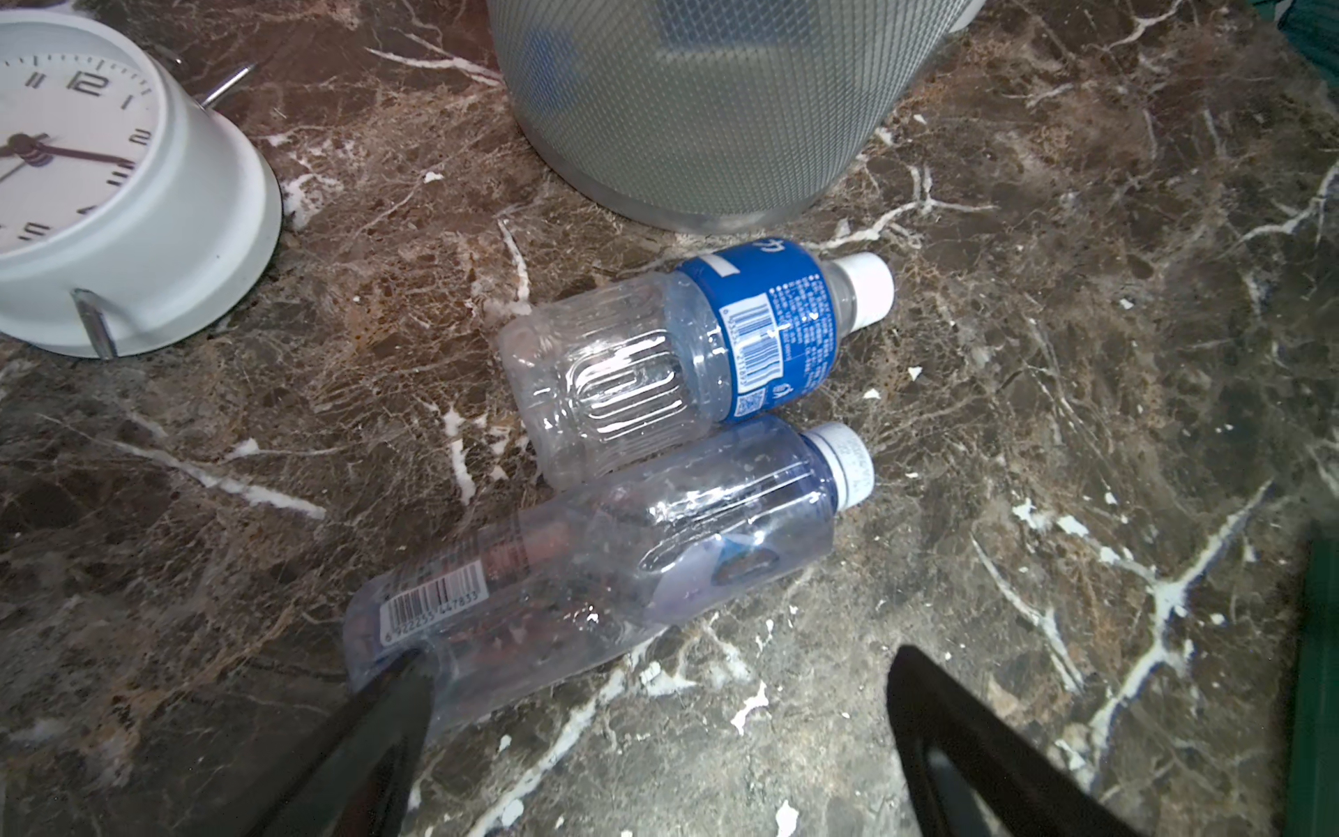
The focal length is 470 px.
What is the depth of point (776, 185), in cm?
21.5
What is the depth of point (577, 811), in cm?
17.0
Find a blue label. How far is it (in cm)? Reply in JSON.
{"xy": [760, 280], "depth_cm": 16.9}
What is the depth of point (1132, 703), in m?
0.207
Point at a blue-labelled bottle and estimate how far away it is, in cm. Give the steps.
Location: (644, 361)
Opposite edges: (678, 268), (733, 420)
Span in the image = √((733 − 678)² + (420 − 268)²) = 162 px
Physical span ≈ 5.7 cm
Distance from the camera = focal length × physical span / span in the image = 470 × 5.7 / 162 = 16.5 cm
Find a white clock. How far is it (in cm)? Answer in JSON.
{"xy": [137, 184], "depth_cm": 15.9}
